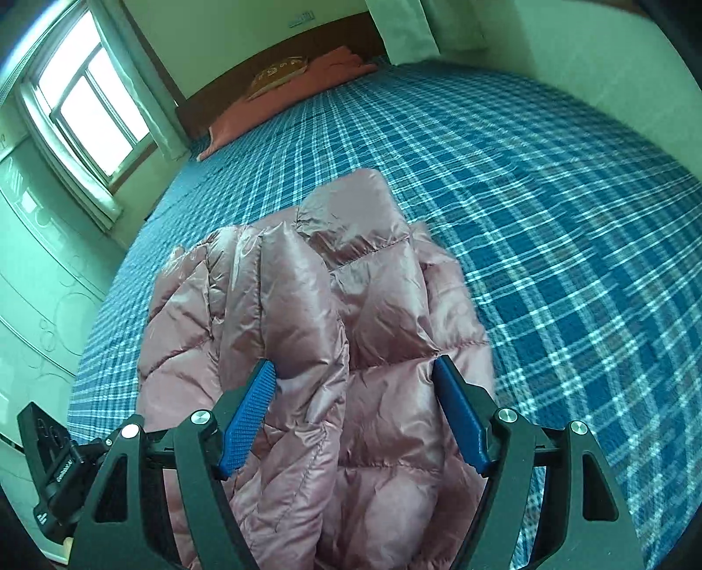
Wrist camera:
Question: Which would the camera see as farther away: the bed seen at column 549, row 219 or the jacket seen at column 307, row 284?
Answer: The bed, by depth.

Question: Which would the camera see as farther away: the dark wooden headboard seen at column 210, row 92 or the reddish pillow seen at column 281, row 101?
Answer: The dark wooden headboard, by depth.

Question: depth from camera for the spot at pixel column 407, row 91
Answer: Somewhere near 54.9 cm.

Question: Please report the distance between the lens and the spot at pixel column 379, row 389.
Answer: Estimated at 11.3 cm.

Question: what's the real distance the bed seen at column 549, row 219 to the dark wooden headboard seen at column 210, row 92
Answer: It comes to 186.3 cm.

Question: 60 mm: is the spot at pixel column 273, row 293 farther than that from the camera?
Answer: yes

